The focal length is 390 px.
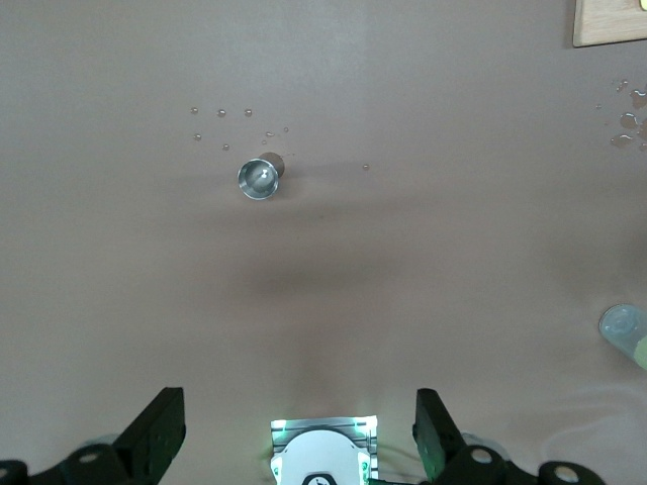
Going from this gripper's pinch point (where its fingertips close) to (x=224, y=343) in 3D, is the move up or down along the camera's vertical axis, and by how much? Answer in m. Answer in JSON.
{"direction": "down", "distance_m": 0.100}

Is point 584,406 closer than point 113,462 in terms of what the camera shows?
No

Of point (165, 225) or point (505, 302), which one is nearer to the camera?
point (165, 225)

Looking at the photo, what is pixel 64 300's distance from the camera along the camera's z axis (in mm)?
625

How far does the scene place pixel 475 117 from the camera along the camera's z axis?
553 millimetres

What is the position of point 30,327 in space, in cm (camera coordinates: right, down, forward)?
(-48.7, 13.3, 63.8)

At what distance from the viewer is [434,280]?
0.634m

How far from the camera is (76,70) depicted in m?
0.518

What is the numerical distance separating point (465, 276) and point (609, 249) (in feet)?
0.766

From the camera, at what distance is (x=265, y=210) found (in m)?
0.589

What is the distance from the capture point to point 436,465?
12.0cm

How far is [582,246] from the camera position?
0.621 meters

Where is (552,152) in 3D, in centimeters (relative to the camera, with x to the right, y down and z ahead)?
(33.1, -14.0, 57.1)

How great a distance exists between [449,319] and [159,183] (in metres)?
0.508

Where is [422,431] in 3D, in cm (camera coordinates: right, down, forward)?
(3.5, 6.8, 14.3)

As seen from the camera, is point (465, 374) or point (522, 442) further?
point (522, 442)

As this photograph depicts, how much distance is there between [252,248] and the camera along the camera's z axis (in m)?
0.607

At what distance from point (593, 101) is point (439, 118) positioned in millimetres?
221

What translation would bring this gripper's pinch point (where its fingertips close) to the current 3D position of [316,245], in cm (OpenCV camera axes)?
(-0.6, -6.5, 44.5)

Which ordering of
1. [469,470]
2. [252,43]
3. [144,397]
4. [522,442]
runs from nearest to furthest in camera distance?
1. [469,470]
2. [252,43]
3. [144,397]
4. [522,442]

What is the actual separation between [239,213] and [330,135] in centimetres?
17.7

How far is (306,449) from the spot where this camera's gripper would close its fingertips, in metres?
0.607

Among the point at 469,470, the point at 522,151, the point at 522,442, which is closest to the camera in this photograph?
the point at 469,470

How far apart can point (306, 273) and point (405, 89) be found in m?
0.307

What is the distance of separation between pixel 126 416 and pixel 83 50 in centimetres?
60.0

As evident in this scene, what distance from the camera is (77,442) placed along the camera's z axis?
0.716 meters

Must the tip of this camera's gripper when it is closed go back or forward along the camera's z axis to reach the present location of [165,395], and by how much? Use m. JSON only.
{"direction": "back", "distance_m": 0.025}
